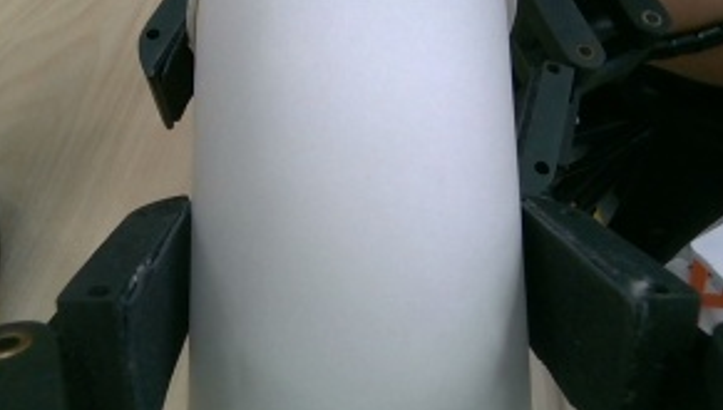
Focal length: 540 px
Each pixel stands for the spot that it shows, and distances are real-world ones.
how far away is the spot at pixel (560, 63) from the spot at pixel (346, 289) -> Approximately 9.5 centimeters
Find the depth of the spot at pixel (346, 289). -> Approximately 7.5 centimeters
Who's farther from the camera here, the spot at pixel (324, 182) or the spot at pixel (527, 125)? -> The spot at pixel (527, 125)
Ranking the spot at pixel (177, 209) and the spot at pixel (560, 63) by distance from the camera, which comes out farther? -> The spot at pixel (560, 63)
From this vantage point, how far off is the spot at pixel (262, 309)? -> Approximately 7.6 centimeters
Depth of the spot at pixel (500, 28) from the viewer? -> Approximately 9.5 centimeters
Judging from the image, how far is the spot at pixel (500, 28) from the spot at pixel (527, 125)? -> Approximately 3.6 centimeters
